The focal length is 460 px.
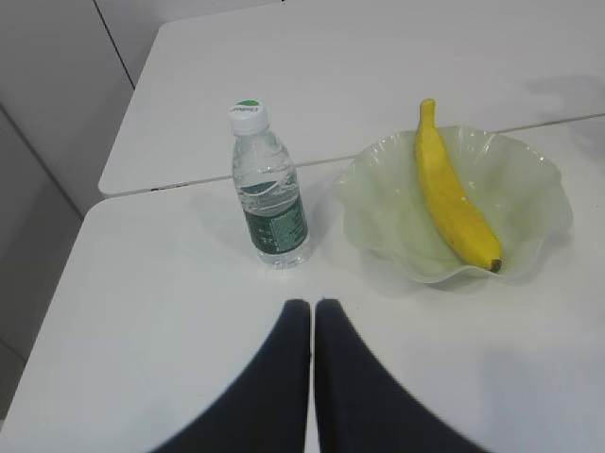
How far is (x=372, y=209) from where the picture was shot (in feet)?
1.630

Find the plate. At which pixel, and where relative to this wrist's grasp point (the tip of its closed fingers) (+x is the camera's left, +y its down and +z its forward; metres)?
(540,189), offset (-0.223, -0.052, 0.326)

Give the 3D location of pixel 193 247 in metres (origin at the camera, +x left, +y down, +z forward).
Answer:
(0.123, 0.041, 0.521)

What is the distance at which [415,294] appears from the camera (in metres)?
0.431

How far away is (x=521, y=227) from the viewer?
44.8 centimetres

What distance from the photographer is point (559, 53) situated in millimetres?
706

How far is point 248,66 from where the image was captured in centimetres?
83.9

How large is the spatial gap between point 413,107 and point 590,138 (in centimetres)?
22.2

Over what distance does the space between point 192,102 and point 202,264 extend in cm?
37.0

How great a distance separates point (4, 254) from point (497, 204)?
1.165m

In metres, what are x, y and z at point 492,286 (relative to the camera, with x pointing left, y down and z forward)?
(-0.171, 0.069, 0.425)

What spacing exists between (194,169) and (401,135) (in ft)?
0.924

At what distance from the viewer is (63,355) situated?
444 mm

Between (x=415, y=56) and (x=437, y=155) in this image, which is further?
(x=415, y=56)

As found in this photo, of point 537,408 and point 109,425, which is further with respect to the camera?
point 109,425

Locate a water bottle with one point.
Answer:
(270, 192)

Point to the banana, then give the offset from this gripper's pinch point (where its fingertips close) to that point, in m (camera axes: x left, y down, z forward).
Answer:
[455,203], offset (-0.147, -0.039, 0.339)

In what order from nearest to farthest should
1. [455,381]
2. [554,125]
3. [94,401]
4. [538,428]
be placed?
[538,428] → [455,381] → [94,401] → [554,125]

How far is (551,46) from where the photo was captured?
28.48 inches

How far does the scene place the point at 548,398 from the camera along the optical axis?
347 millimetres
